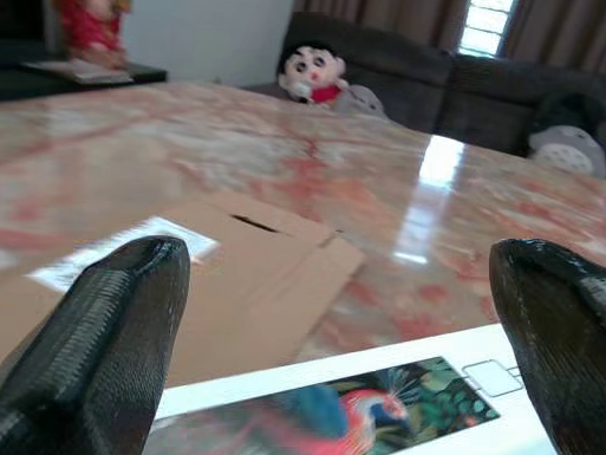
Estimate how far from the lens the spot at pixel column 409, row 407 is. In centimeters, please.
18.0 centimeters

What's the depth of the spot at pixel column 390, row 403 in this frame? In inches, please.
7.1 inches

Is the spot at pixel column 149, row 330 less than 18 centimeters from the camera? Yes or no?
yes

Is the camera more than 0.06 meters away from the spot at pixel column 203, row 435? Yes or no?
yes

